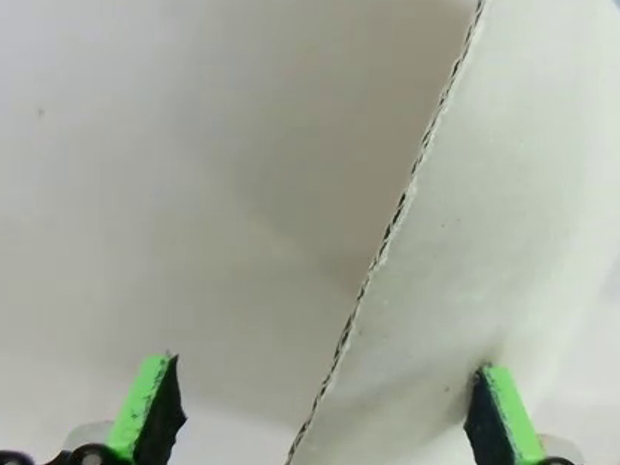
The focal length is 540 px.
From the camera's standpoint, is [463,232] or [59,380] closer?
[463,232]

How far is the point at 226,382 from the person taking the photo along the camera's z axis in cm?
29.7

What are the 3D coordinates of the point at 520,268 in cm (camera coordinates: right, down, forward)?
(5.4, 0.9, 13.1)

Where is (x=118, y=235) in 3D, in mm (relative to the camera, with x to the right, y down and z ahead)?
(-99, 1, 269)

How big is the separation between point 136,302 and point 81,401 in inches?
3.07

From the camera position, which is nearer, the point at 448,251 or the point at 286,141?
the point at 448,251

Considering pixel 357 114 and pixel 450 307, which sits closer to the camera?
pixel 450 307

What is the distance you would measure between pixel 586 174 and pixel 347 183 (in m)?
0.15

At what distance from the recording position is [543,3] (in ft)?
0.33

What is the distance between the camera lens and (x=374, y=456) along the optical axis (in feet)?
0.44

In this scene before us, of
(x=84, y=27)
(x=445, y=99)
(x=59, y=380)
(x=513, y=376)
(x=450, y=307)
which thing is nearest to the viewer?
(x=445, y=99)

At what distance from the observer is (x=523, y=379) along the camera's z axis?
0.15 metres

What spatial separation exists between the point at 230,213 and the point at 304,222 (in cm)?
3.7

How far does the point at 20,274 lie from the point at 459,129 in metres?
0.26

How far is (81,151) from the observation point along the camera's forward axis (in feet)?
0.84

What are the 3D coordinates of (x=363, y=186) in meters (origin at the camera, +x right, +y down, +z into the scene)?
(0.027, -0.023, 0.272)

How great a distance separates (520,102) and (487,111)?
1.1 cm

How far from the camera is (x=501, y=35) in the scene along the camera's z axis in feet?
0.33

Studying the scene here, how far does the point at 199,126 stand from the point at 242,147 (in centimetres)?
2.4

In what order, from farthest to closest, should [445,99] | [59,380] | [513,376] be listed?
[59,380]
[513,376]
[445,99]

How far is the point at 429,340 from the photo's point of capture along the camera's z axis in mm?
123

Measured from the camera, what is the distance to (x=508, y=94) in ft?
0.35

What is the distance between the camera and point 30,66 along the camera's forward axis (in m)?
0.24
